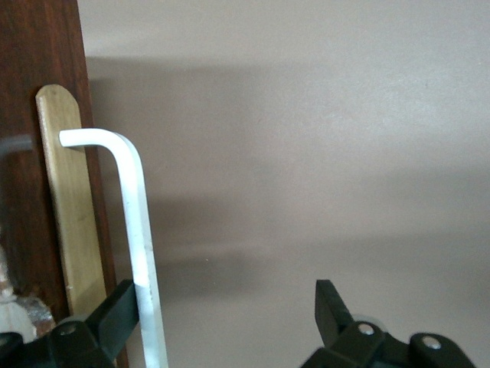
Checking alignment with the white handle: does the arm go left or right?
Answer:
left
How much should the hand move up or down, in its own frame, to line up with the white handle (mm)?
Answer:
up 76 millimetres
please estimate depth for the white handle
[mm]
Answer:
about 137 millimetres
